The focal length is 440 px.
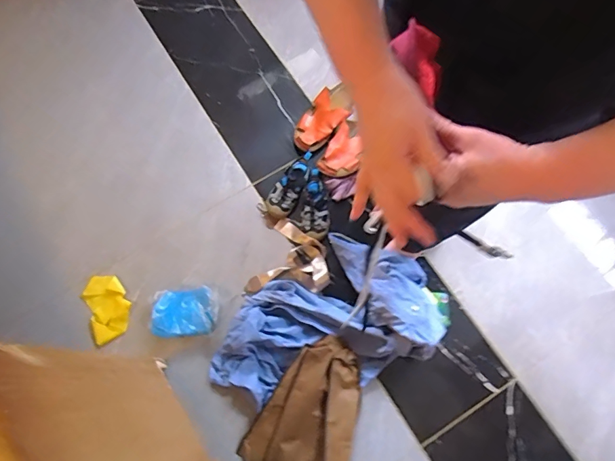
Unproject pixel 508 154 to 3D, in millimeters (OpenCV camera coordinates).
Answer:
(185, -69, 410)

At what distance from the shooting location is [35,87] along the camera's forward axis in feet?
4.793

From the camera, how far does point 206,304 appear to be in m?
1.150

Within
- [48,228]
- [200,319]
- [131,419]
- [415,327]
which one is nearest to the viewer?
[131,419]

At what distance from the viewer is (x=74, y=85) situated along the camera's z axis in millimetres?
1447

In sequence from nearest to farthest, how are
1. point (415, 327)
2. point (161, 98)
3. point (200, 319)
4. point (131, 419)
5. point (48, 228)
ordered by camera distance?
1. point (131, 419)
2. point (415, 327)
3. point (200, 319)
4. point (48, 228)
5. point (161, 98)

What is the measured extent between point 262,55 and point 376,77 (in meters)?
1.189

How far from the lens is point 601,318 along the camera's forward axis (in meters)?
1.195

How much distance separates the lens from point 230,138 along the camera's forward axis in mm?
1370

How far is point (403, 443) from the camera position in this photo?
1.075 m

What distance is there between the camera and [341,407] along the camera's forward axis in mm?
1065

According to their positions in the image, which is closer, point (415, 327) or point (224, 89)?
point (415, 327)

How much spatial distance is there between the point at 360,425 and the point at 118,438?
24.08 inches

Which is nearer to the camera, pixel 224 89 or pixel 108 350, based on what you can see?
pixel 108 350

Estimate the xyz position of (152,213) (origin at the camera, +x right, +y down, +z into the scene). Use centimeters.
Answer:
(-44.6, -4.7, 127.2)

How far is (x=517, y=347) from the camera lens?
116.9 centimetres

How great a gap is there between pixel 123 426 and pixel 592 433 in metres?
1.064

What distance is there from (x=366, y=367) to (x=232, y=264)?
1.464 feet

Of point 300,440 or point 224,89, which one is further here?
point 224,89

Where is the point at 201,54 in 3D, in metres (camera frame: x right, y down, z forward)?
(-0.352, -0.584, 1.475)

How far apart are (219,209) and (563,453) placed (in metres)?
1.080

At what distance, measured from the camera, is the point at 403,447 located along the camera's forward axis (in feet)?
3.519

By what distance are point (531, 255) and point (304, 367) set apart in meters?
0.692
